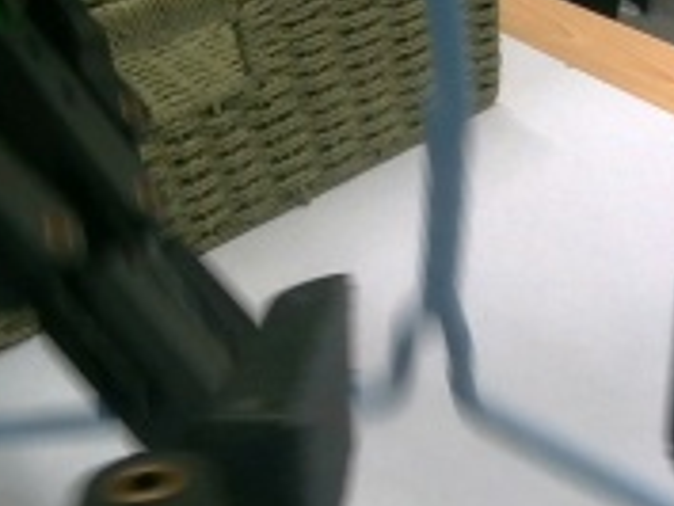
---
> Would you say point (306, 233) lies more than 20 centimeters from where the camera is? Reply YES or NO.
YES
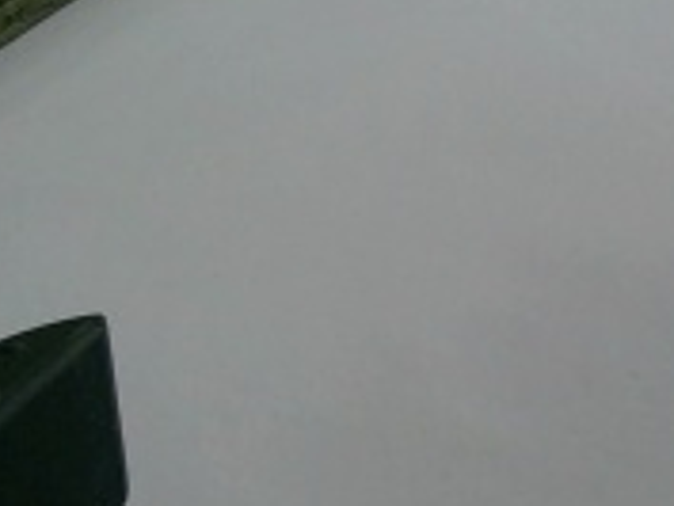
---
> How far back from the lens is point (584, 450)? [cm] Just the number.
21.5
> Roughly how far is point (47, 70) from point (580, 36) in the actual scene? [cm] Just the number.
25.1
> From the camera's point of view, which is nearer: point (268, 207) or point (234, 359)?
point (234, 359)
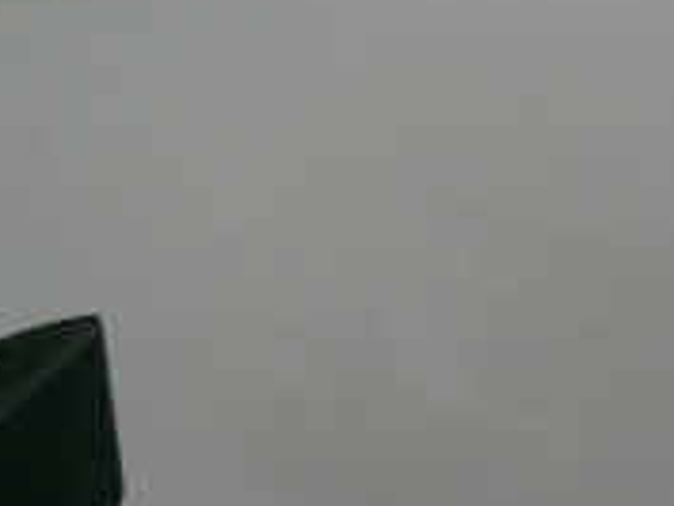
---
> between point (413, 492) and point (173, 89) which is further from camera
point (173, 89)
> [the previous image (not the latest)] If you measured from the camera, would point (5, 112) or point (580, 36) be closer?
point (580, 36)
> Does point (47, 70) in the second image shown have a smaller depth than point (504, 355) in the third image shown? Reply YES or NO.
NO
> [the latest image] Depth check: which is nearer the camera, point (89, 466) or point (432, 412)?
point (89, 466)
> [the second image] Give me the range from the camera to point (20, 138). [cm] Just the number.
38.5
